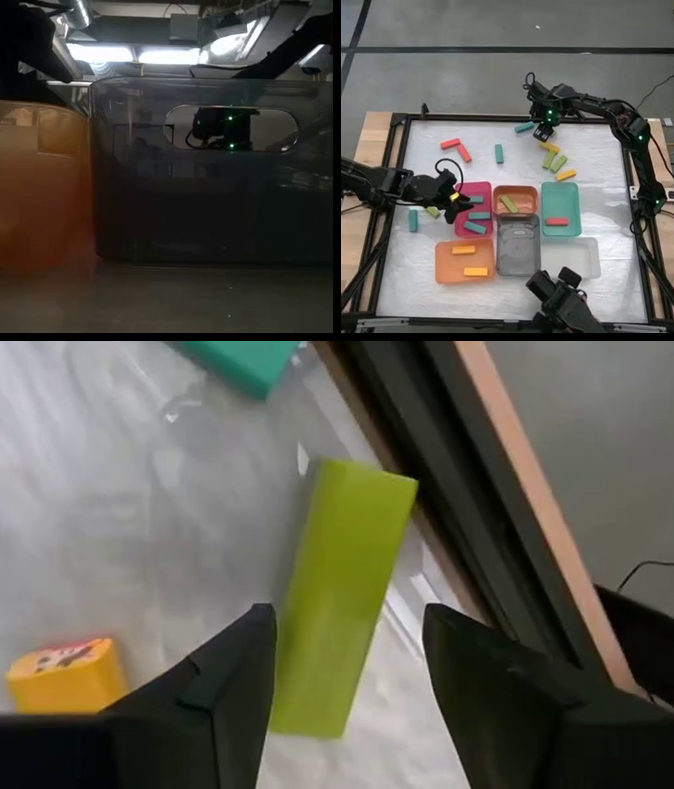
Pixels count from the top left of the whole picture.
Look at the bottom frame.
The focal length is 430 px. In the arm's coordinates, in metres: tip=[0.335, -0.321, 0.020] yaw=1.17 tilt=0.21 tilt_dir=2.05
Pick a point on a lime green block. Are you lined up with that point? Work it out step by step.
Lime green block: pixel (348, 592)
Spot straight below the gripper: (349, 624)
Offset right in the image: about -0.002 m
Offset up in the image: about 0.009 m
Image right, in the arm's axes = (cos(yaw), sin(yaw)) = (cos(1.17), sin(1.17)) = (0.390, 0.921)
Image up, in the arm's axes = (-sin(yaw), cos(yaw)) = (-0.921, 0.390)
Move = offset right * image right + offset up * image up = -0.002 * (0.390, 0.921) + 0.009 * (-0.921, 0.390) = (-0.009, 0.002) m
New position = tip + move = (0.335, -0.321) + (-0.009, 0.002) = (0.326, -0.319) m
Distance to move = sqrt((-0.009)^2 + 0.002^2) = 0.009 m
Lined up (within 0.02 m)? 0.009 < 0.02, so yes
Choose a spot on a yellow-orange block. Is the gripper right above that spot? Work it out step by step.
Yellow-orange block: pixel (63, 673)
Spot straight below the gripper: (349, 624)
Offset right in the image: about -0.073 m
Offset up in the image: about -0.012 m
Image right, in the arm's axes = (cos(yaw), sin(yaw)) = (cos(1.17), sin(1.17)) = (0.390, 0.921)
Image up, in the arm's axes = (-sin(yaw), cos(yaw)) = (-0.921, 0.390)
Move = offset right * image right + offset up * image up = -0.073 * (0.390, 0.921) + (-0.012) * (-0.921, 0.390) = (-0.017, -0.072) m
New position = tip + move = (0.335, -0.321) + (-0.017, -0.072) = (0.318, -0.393) m
Distance to move = sqrt((-0.017)^2 + (-0.072)^2) = 0.074 m
Lined up (within 0.02 m)? 0.074 >= 0.02, so no
